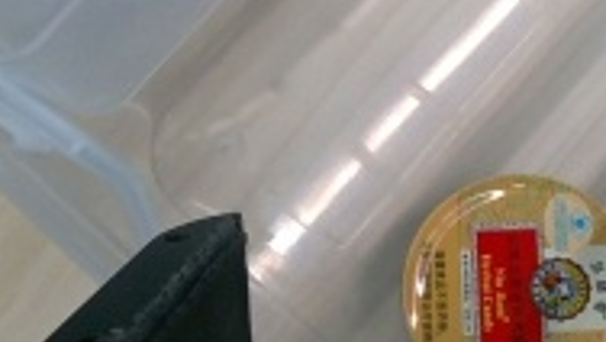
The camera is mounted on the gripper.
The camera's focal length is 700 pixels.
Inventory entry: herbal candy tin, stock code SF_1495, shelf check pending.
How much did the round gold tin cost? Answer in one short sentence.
I can't tell the tin's price from this photo.
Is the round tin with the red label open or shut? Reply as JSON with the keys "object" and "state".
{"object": "round tin", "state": "shut"}
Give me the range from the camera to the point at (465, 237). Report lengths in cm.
From the lens, the point at (465, 237) is about 20 centimetres away.
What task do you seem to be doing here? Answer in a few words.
Probably handling a round tin near clear plastic
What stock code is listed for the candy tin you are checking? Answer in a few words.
SF_1495
